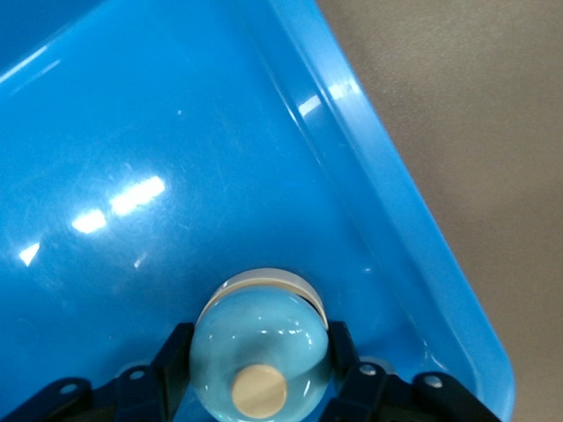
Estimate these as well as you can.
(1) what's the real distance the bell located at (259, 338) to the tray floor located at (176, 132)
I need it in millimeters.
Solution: 95
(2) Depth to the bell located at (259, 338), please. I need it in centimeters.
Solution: 12.0
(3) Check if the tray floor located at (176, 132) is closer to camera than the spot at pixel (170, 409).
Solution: no
